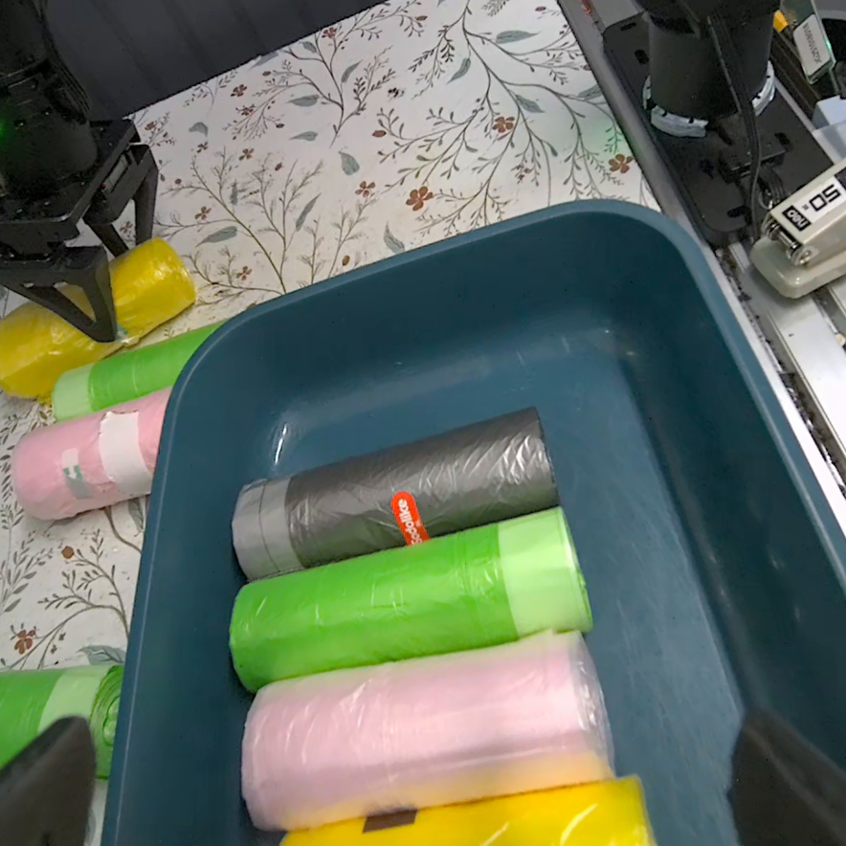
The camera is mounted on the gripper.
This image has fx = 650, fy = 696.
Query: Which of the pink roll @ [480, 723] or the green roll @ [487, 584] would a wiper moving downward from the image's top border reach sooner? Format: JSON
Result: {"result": "the green roll"}
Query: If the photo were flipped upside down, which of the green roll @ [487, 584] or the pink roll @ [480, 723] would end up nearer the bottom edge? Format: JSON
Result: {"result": "the green roll"}
